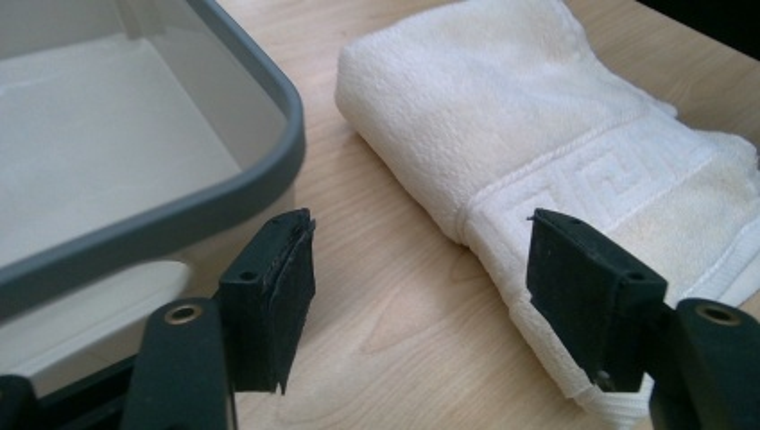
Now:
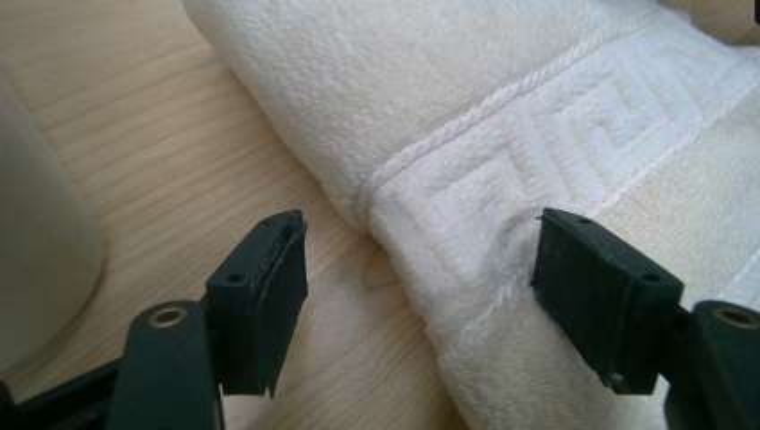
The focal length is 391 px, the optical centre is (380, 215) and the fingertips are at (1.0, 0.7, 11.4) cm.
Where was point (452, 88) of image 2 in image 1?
[514, 154]
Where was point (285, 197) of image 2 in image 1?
[398, 222]
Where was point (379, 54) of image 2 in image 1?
[471, 134]
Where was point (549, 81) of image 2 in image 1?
[572, 152]
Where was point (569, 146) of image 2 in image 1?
[586, 190]
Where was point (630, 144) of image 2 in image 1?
[626, 192]
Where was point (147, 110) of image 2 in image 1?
[307, 162]
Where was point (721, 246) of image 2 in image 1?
[685, 257]
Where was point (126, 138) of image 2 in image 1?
[296, 180]
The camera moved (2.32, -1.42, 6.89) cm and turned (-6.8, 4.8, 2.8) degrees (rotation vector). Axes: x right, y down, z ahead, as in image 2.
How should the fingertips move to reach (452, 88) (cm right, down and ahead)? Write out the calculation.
Same point in image 1: (514, 154)
Lens distortion: small, but the point shifts too little to triangulate reliably
Depth by eye ≈ 10.7 cm
Right of the camera = (x - centre x) × depth / focal length = (452 - 380) × 10.7 / 391 = 2.0 cm
Down from the camera = (y - centre y) × depth / focal length = (88 - 215) × 10.7 / 391 = -3.5 cm
From the fingertips = (right, down, depth) - fingertips = (2.0, -3.5, 10.7) - (1.0, 0.7, 11.4) = (1.0, -4.2, -0.7) cm
If I closed now, would that point be between the fingertips? no
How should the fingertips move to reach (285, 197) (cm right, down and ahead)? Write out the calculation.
Same point in image 1: (398, 222)
Lens distortion: small
Corrected for the turn = (398, 222) rotated by (6.8, -4.8, -2.8) degrees = (364, 175)
Shift in x = 364 - 285 = 79 px
Pixels from centre = 364 - 380 = -16 px
Depth = (focal length × move right - pixels from centre × move ahead) / shift = (391 × 2.32 - (-16) × 6.89) / 79 = (907.12 - (-110.24)) / 79 = 1017.36 / 79 = 12.9 cm
Right of the camera = (x - centre x) × depth / focal length = (285 - 380) × 12.9 / 391 = -3.1 cm
Down from the camera = (y - centre y) × depth / focal length = (197 - 215) × 12.9 / 391 = -0.6 cm
From the fingertips = (right, down, depth) - fingertips = (-3.1, -0.6, 12.9) - (1.0, 0.7, 11.4) = (-4.1, -1.3, 1.5) cm
If I closed now, would that point be between the fingertips? no
